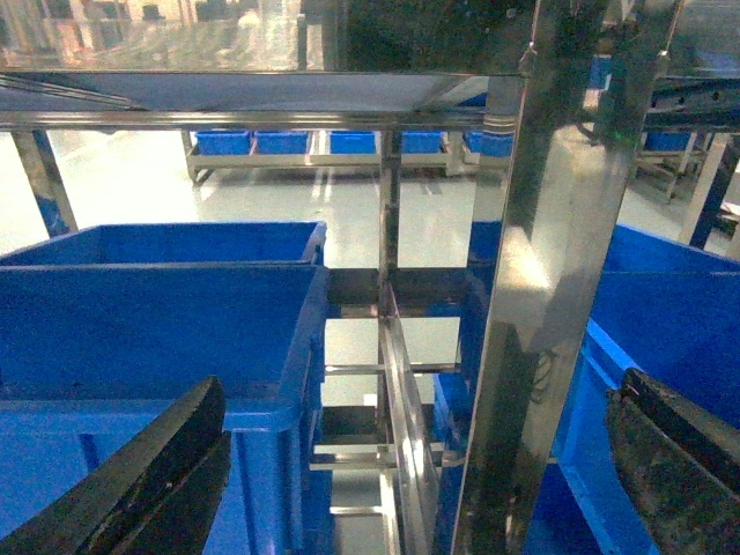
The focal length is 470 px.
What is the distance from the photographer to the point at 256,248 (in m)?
0.958

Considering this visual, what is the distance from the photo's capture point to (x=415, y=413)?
1.972 ft

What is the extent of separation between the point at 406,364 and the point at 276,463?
0.409m

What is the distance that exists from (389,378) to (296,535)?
373mm

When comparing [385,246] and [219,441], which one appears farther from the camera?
[385,246]

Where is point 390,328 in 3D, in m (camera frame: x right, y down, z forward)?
(0.021, 0.072, 0.840)

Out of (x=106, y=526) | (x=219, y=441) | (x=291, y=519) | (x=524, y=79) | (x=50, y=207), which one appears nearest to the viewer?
(x=106, y=526)

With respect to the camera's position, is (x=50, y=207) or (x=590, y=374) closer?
(x=590, y=374)

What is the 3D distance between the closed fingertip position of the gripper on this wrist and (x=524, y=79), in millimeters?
88

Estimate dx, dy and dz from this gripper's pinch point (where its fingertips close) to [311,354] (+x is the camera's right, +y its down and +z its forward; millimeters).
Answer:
(-64, 32, 287)

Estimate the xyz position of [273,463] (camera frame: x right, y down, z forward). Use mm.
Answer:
(-72, 120, 319)

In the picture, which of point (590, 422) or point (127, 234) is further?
point (127, 234)

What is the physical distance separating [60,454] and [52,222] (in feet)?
2.555

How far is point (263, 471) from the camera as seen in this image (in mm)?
321

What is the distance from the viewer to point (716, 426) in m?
0.079

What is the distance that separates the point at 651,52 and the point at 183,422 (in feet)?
0.467

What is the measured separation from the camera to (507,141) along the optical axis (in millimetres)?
136

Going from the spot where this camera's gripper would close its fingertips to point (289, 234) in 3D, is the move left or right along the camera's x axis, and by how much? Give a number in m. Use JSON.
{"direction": "left", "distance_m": 0.191}

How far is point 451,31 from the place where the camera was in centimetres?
12.0

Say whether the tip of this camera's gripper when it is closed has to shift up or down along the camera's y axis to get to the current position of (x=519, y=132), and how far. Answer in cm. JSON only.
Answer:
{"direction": "up", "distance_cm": 6.7}

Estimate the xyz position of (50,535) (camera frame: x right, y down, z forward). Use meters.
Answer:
(-0.044, 0.033, 0.063)

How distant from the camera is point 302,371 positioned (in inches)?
13.52

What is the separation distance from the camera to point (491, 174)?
0.492 feet

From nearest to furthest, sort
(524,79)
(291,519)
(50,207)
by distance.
1. (524,79)
2. (291,519)
3. (50,207)

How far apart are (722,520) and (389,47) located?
0.121m

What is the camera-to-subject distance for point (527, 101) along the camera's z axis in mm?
126
